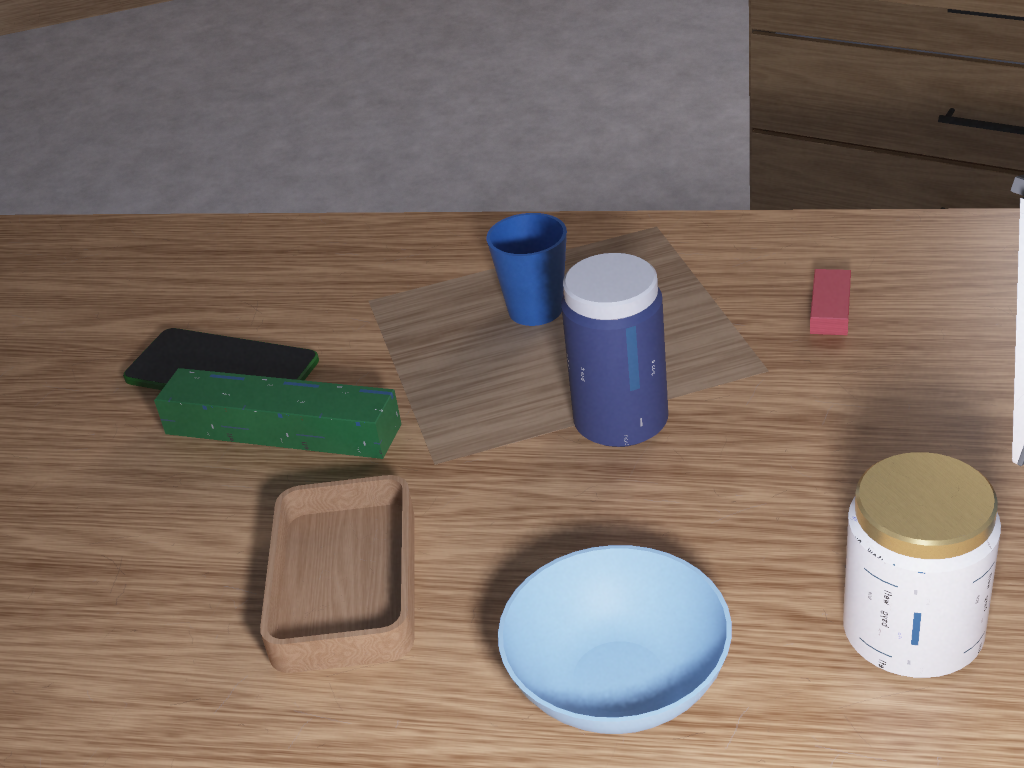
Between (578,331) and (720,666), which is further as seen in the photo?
(578,331)

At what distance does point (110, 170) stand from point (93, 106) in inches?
14.12

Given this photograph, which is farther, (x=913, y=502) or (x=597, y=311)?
(x=597, y=311)

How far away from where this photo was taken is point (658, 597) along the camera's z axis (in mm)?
909

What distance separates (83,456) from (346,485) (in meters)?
0.247

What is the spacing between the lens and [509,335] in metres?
1.193

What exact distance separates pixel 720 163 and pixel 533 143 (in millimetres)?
413

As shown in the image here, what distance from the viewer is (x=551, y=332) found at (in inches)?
46.84

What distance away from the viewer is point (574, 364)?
1029 millimetres

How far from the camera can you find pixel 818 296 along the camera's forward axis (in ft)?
3.806

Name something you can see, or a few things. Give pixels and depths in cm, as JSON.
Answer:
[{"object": "block", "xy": [830, 302], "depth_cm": 115.2}, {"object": "tray", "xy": [340, 575], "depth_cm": 98.3}]

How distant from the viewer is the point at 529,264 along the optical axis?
1.151 metres

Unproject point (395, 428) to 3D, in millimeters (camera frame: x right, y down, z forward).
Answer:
(-91, 35, 1101)

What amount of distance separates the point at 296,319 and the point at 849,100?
1189 millimetres

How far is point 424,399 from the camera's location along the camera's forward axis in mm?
1136

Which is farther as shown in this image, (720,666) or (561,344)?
(561,344)

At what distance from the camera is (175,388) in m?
1.122

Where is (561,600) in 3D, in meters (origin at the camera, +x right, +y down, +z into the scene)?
(0.032, 0.141, 0.912)
